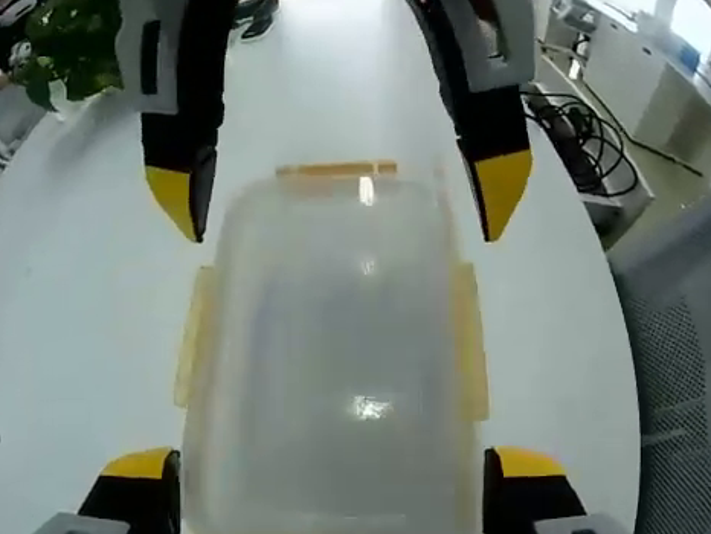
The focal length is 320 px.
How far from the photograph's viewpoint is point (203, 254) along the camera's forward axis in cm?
23.1

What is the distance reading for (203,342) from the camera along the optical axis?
0.195m

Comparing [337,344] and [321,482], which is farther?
[337,344]

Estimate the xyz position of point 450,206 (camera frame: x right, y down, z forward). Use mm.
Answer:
(72, -47, 236)

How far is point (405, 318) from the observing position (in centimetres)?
19.3

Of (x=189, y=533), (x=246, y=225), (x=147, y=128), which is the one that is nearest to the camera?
(x=147, y=128)

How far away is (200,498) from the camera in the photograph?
0.140m

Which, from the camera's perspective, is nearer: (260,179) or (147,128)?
(147,128)

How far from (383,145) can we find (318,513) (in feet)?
0.920

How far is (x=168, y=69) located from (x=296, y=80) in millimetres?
342

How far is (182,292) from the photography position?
0.216 m

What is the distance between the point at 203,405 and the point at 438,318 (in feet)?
0.514

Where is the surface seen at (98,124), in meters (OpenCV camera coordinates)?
(-0.465, -0.282, 0.411)

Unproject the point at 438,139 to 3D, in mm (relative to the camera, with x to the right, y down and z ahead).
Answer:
(76, -119, 276)

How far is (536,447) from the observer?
0.148 meters

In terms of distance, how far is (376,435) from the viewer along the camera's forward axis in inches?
6.15

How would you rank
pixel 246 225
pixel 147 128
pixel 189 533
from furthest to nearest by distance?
pixel 246 225, pixel 189 533, pixel 147 128

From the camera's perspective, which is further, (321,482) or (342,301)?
(342,301)

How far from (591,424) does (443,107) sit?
31.5cm

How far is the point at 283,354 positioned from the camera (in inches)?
7.30

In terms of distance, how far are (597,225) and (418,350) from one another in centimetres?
38.8

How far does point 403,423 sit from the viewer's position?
0.160 m

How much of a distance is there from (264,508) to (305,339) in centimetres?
10.6
